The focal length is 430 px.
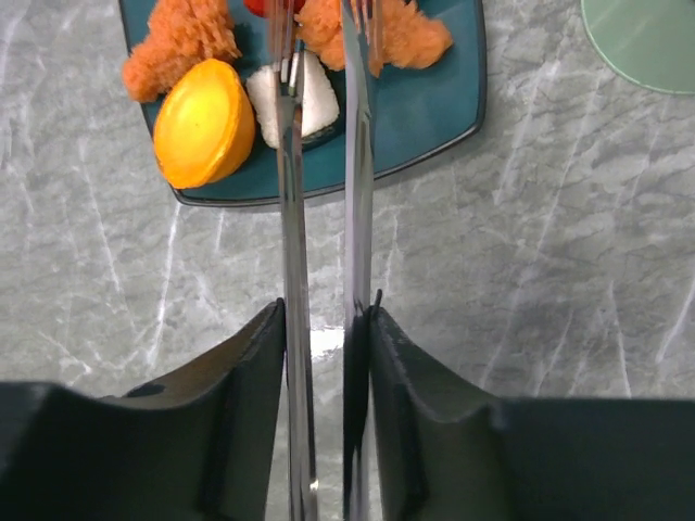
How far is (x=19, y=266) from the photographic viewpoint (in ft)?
0.921

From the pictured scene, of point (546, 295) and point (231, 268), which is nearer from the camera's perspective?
point (546, 295)

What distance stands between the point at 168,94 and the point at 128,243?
0.099 meters

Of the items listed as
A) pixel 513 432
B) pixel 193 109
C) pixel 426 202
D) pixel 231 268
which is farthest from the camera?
pixel 231 268

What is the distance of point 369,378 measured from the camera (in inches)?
5.38

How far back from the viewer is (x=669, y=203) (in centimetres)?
21.6

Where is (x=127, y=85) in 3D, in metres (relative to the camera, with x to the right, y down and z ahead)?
(-0.114, -0.093, 0.221)

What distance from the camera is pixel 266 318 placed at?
0.409 feet

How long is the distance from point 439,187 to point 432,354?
9.4cm

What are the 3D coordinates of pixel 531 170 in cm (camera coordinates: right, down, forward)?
(9.9, -4.9, 22.5)

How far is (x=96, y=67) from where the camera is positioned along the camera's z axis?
0.260 m

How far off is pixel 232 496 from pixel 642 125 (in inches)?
9.74

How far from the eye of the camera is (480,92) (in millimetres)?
204

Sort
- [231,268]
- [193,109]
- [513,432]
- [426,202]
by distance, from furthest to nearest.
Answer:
[231,268] → [426,202] → [193,109] → [513,432]

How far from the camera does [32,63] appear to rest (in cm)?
26.7

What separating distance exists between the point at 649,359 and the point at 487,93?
16.6cm

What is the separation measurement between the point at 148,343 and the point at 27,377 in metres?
0.096

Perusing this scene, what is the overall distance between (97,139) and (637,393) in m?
0.347

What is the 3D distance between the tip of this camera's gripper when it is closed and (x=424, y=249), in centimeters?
10.4

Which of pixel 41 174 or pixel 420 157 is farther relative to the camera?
pixel 41 174

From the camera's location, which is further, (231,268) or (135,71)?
(231,268)

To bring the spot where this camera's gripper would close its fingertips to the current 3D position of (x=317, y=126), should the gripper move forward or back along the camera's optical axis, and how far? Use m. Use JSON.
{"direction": "forward", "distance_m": 0.057}

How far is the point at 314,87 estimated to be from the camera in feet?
0.676

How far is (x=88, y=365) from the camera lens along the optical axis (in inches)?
10.96

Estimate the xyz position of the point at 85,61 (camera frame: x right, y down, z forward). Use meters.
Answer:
(-0.162, -0.125, 0.261)

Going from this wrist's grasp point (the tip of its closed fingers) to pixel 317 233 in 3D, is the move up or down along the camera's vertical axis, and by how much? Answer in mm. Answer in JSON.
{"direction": "up", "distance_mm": 35}

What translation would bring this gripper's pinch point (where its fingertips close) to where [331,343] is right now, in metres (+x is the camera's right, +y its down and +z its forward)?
(-0.002, 0.030, 0.101)
